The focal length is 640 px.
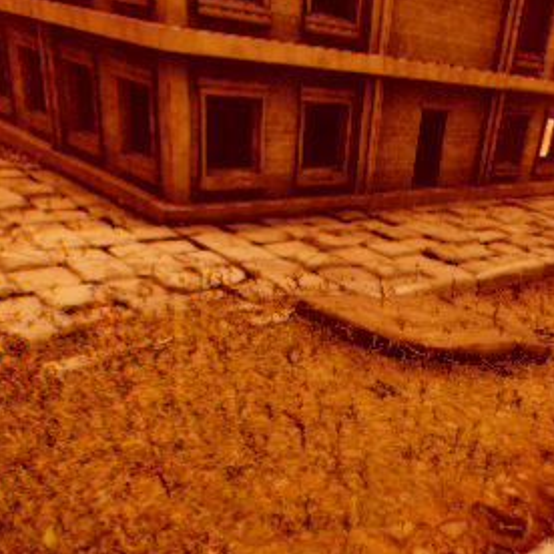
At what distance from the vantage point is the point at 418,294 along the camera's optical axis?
35.7 ft

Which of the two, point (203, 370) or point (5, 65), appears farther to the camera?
point (5, 65)

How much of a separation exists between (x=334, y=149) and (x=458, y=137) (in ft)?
12.9

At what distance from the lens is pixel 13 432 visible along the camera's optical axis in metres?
6.37

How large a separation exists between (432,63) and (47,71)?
9004mm

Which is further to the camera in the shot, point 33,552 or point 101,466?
point 101,466

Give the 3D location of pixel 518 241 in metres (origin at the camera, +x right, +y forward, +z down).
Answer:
(5.81, 14.98, -0.86)

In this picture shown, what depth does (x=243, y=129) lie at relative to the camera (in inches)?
802

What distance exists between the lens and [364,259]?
12785 mm

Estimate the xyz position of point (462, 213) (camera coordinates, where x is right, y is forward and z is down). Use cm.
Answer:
(503, 1722, -167)

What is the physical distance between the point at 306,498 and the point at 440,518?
1.02 metres

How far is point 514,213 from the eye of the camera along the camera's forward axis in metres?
18.1

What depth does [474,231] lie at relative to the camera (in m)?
15.7

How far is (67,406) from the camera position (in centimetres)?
668

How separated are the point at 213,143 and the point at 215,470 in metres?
17.2

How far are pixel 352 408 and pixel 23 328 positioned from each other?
15.8 feet

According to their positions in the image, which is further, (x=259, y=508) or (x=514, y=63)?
(x=514, y=63)

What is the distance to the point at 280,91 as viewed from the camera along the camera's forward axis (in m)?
14.8

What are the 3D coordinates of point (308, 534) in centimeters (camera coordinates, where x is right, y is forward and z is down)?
(21, 426, 178)

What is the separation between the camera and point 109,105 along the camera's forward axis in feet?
51.2

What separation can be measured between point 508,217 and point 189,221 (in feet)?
28.4

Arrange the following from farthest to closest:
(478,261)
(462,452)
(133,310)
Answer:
(478,261) → (133,310) → (462,452)

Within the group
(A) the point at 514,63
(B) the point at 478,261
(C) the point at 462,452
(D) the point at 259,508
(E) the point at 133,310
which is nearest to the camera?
(D) the point at 259,508
